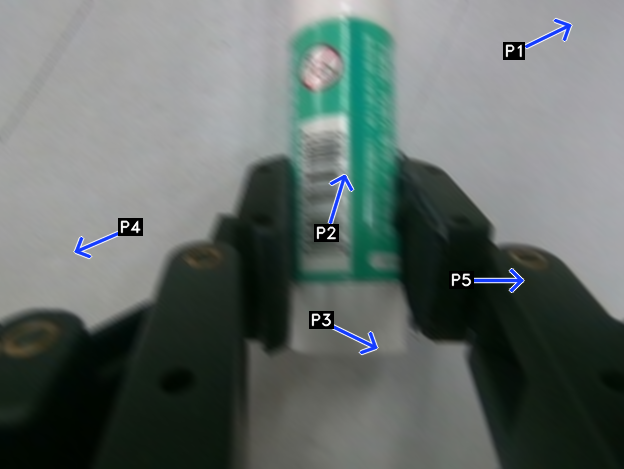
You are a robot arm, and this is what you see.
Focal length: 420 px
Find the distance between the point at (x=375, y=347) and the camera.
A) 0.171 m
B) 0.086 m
B
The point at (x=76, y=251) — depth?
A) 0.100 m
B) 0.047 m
A
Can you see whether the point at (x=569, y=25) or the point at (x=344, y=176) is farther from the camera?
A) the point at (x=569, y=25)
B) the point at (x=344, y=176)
A
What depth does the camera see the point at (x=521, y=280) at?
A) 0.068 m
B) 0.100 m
A
